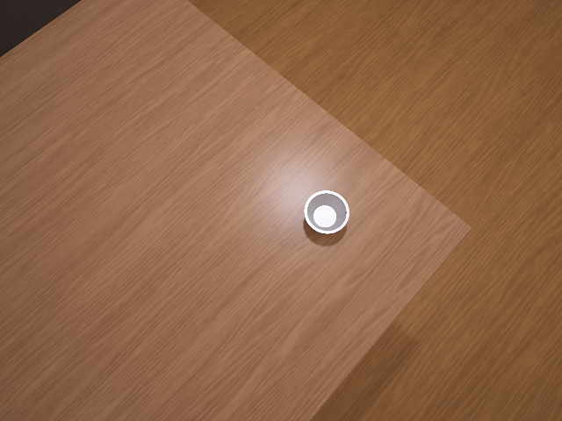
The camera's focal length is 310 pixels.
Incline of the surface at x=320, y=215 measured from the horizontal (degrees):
0
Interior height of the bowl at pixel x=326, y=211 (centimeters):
3.2
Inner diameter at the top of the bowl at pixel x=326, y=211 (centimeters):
7.1
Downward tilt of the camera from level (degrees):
74
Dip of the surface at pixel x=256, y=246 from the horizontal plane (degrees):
0
